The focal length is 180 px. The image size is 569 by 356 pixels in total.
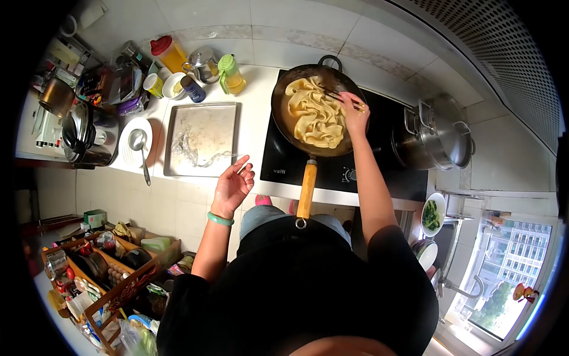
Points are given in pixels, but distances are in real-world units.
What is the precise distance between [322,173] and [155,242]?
1.430 m

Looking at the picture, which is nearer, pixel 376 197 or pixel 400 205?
pixel 376 197

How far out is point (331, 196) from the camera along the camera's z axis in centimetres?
67.4

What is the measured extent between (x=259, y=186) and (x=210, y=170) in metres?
0.184

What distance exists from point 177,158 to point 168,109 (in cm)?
22.2

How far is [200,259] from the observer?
1.155ft

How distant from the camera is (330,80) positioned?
0.564 m

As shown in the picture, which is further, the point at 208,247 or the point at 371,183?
the point at 371,183

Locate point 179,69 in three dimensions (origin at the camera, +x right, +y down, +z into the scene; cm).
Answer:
(-47.3, -45.1, 54.6)

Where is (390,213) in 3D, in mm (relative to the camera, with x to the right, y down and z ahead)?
(224, 82, 370)

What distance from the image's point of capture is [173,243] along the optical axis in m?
1.252

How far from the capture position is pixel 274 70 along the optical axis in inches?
24.89

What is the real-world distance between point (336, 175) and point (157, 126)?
2.602 ft

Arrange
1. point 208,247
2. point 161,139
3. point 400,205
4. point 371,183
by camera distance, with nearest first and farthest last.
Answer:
point 208,247, point 371,183, point 161,139, point 400,205

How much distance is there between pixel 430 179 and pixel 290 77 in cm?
82.5

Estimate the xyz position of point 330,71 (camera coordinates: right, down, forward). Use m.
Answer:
(0.131, -0.375, 0.553)

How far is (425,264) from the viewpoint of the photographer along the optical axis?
2.175 feet

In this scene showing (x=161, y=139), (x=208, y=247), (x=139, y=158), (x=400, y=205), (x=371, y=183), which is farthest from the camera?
(x=400, y=205)

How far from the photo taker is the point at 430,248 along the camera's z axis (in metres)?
0.651

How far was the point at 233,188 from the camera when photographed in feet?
1.373

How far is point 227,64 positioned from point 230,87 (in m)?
0.136

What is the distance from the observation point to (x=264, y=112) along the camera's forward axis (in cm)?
63.0

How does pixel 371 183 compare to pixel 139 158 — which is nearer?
pixel 371 183
